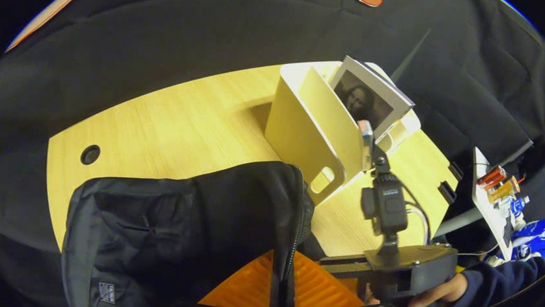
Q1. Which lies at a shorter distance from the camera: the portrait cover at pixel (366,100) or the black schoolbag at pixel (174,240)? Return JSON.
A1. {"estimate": "black schoolbag"}

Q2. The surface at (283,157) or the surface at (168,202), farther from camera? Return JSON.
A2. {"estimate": "surface at (283,157)"}

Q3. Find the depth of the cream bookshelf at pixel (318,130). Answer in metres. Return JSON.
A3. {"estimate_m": 0.323}

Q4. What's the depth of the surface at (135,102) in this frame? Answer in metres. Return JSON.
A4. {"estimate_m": 0.470}

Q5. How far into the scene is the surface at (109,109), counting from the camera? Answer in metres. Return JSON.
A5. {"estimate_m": 0.437}

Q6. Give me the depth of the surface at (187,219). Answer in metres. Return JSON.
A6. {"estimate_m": 0.297}

